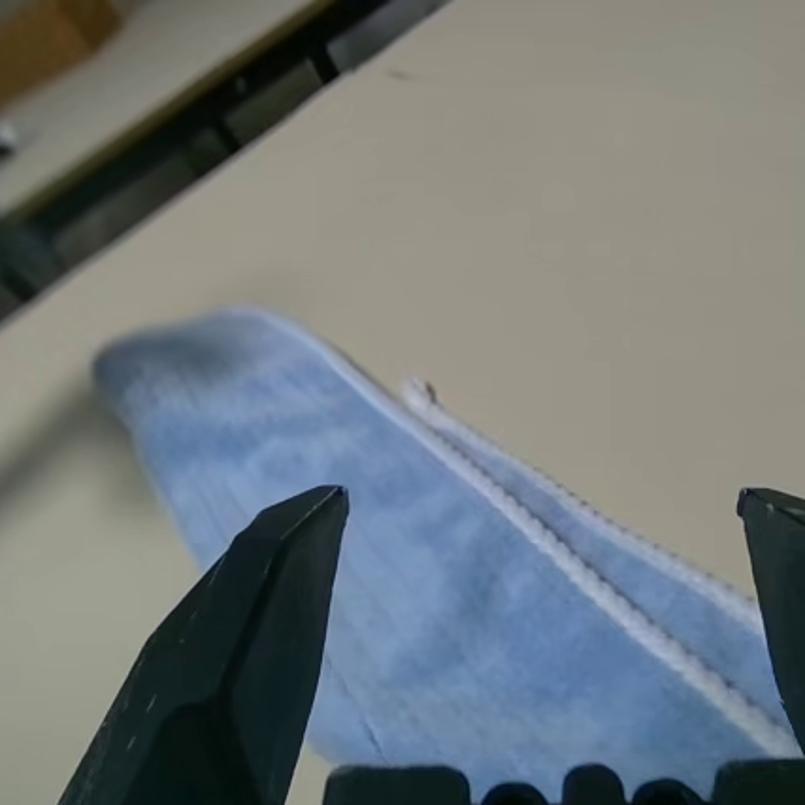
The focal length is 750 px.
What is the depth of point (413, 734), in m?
0.22
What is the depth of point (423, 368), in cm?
35.9
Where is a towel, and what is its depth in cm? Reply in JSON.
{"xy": [517, 641], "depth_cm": 23.0}
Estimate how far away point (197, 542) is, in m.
0.33
